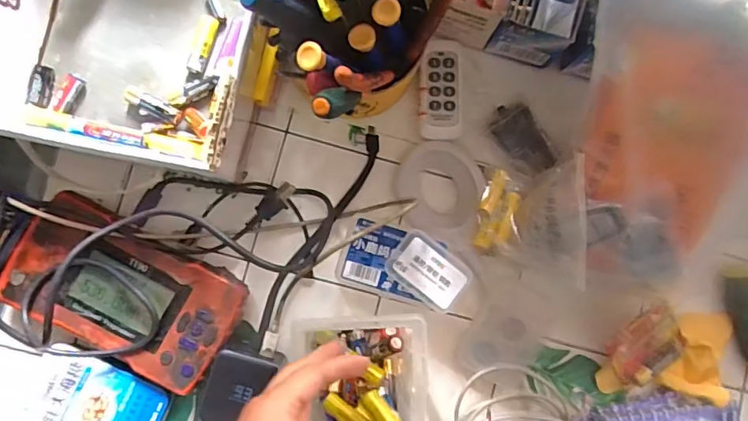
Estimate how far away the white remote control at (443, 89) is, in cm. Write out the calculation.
Edges: (441, 40), (440, 139)
Actual size across the line of sight ≈ 9.0 cm
Size in the image = √((441 − 440)² + (139 − 40)²) = 99 px
Focal length ≈ 510 px
Distance = focal length × actual size ÷ size in the image = 510 × 9.0 ÷ 99 = 46.4 cm
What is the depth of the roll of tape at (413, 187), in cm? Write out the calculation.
Edges: (393, 186), (484, 186)
Actual size across the line of sight ≈ 8.0 cm
Size in the image = 484 − 393 = 91 px
Distance = focal length × actual size ÷ size in the image = 510 × 8.0 ÷ 91 = 44.8 cm
